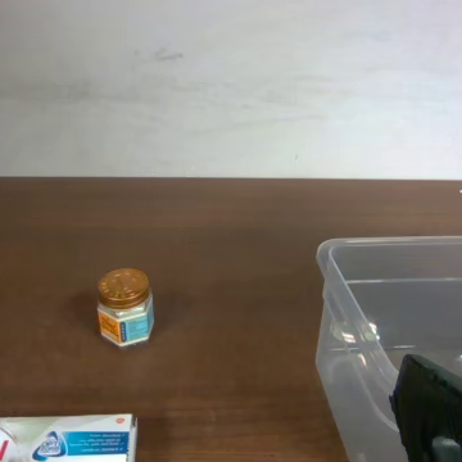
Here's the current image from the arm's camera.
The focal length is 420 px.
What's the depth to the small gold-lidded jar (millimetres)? The small gold-lidded jar lies at roughly 318 mm from the camera.
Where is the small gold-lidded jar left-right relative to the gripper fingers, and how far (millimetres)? Lining my fingers up with the small gold-lidded jar takes a sideways move of 55 mm to the left.
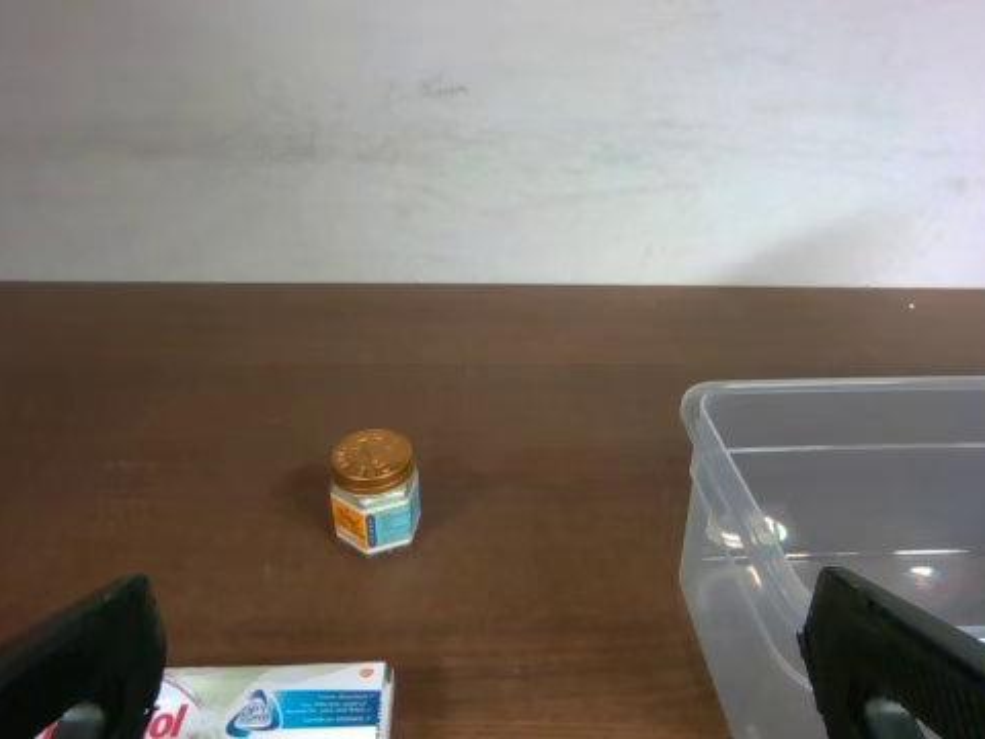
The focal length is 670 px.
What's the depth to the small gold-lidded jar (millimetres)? The small gold-lidded jar lies at roughly 318 mm from the camera.
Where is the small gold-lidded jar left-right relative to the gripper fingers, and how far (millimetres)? Lining my fingers up with the small gold-lidded jar takes a sideways move of 55 mm to the left.
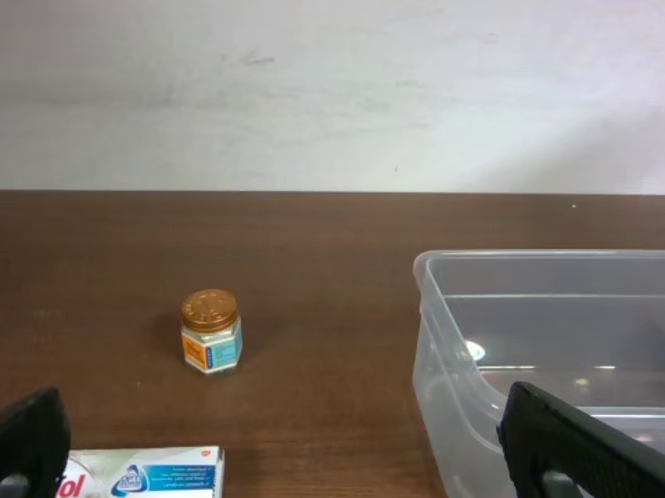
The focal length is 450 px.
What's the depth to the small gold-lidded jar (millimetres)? The small gold-lidded jar lies at roughly 324 mm from the camera.
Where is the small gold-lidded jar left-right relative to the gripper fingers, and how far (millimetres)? Lining my fingers up with the small gold-lidded jar takes a sideways move of 58 mm to the left.
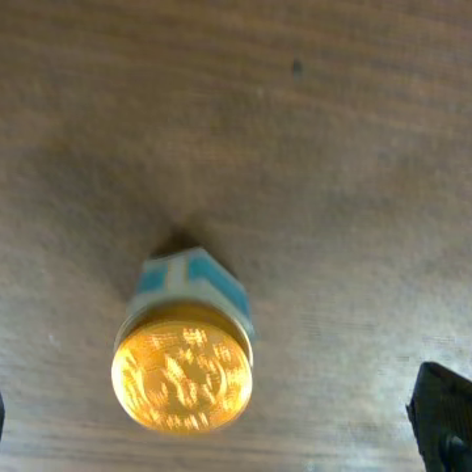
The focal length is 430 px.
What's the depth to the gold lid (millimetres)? The gold lid lies at roughly 118 mm from the camera.
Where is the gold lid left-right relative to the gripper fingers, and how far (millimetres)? Lining my fingers up with the gold lid takes a sideways move of 8 mm to the left.
